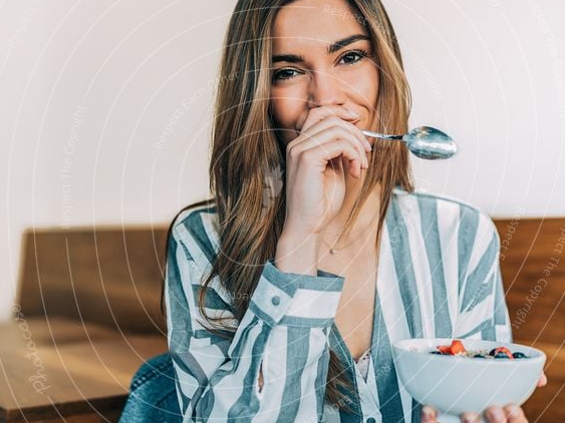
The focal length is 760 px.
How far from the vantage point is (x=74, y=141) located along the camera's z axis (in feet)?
2.66

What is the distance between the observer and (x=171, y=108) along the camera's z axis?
801 mm

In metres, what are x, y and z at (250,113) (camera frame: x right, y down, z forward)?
(-0.03, -0.10, 0.76)

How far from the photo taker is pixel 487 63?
809mm

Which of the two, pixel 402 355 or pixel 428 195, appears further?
pixel 428 195

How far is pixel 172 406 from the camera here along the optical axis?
2.48 feet

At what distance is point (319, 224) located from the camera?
0.72m

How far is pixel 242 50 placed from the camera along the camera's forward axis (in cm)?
77

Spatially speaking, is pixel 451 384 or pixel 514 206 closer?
pixel 451 384

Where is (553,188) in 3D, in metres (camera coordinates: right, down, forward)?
(0.30, -0.02, 0.84)

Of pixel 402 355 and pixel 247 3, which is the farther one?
pixel 247 3

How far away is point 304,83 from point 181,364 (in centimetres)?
30

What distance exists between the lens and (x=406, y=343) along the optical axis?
2.25 ft

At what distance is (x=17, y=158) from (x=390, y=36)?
41cm

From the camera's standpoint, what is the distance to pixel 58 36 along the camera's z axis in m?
0.80

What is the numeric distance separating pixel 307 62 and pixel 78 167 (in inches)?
10.7

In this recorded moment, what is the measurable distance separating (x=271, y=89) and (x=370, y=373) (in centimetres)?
30

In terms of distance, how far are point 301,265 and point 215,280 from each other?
0.11 m

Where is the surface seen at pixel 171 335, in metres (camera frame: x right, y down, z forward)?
(-0.11, 0.12, 0.76)

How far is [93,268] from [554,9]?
62 centimetres

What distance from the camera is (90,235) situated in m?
0.88
